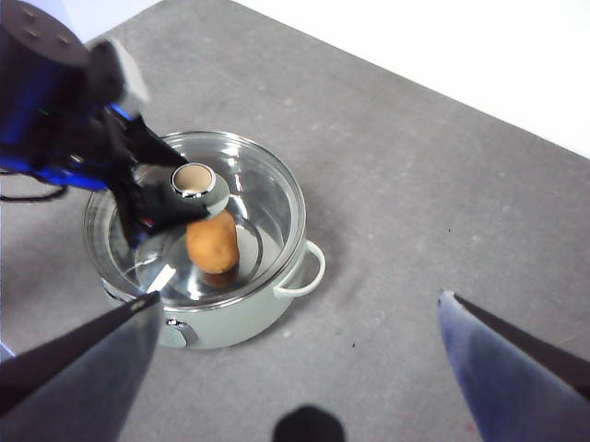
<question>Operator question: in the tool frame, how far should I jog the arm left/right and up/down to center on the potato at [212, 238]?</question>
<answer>4.1 inches left, 5.0 inches down</answer>
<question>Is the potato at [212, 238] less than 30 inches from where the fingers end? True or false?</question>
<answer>true</answer>
